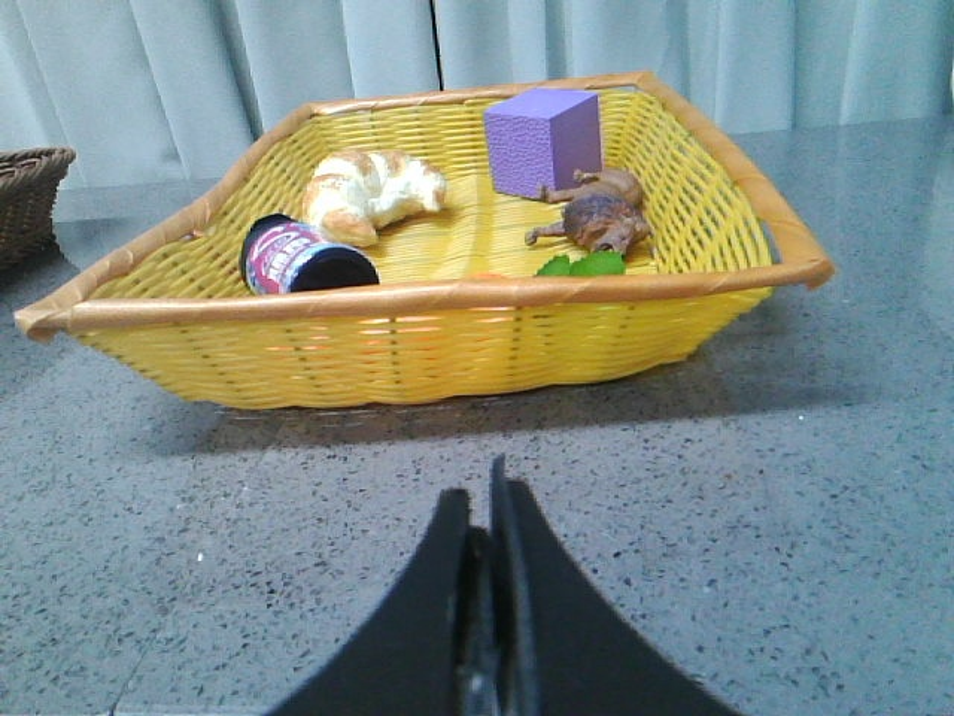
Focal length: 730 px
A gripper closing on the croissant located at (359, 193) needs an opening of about 9.2 centimeters.
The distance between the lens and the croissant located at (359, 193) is 48.1 centimeters.
